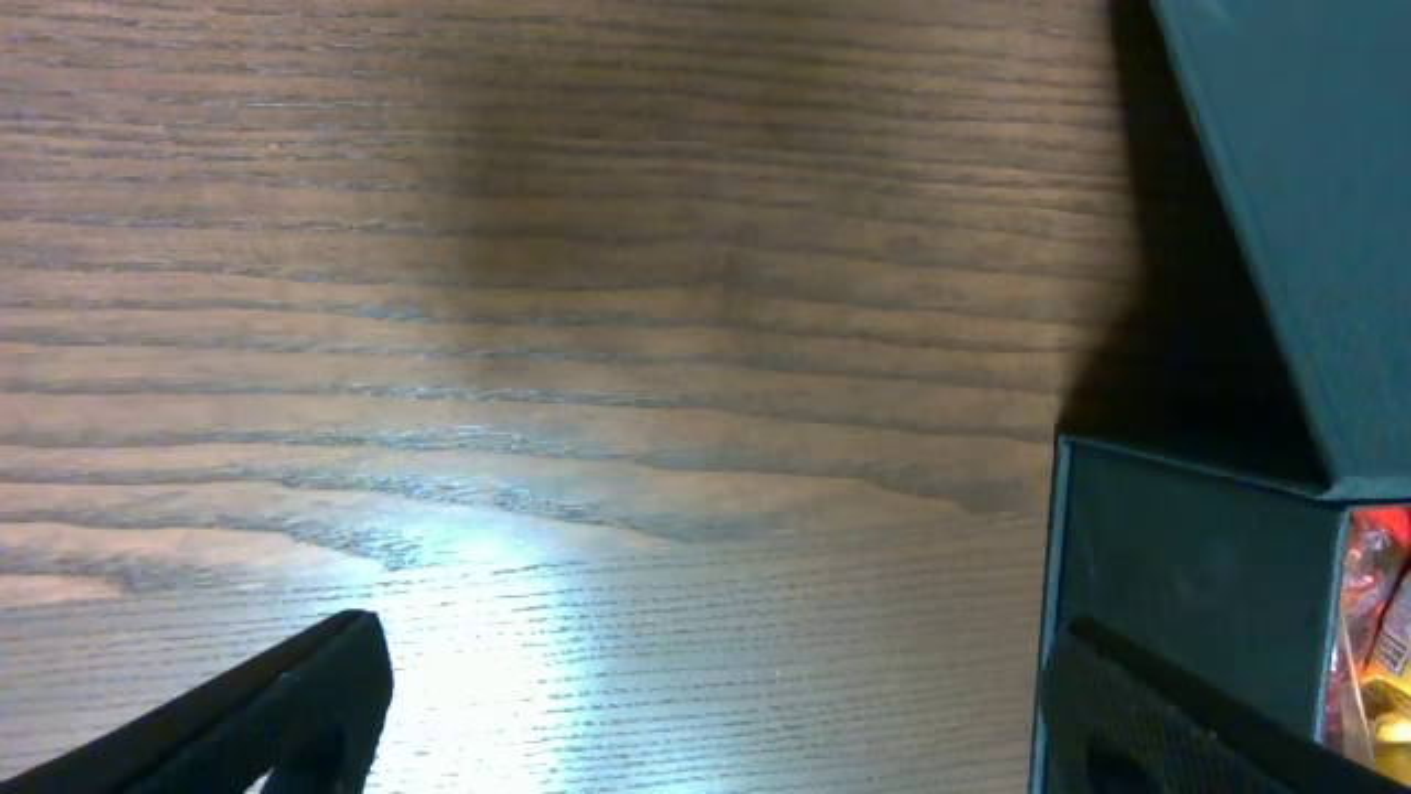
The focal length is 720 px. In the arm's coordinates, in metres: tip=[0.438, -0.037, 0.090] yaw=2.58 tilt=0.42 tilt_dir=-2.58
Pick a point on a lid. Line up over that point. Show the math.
Lid: at (1290, 67)
Going straight down, the gripper lands at: (637, 493)
Error right in the picture ≈ 0.154 m
Error up in the picture ≈ 0.108 m
Picture right, in the arm's axes = (cos(yaw), sin(yaw)) = (cos(2.58), sin(2.58)) = (-0.846, 0.533)
Picture up, in the arm's axes = (-sin(yaw), cos(yaw)) = (-0.533, -0.846)
Move = error right × picture right + error up × picture up = 0.154 × (-0.846, 0.533) + 0.108 × (-0.533, -0.846) = (-0.188, -0.009) m
Target = tip + move = (0.438, -0.037) + (-0.188, -0.009) = (0.250, -0.046) m
Length of the move = √((-0.188)² + (-0.009)²) = 0.188 m
Lined up before the move (within 0.02 m)? 0.188 ≥ 0.02, so no
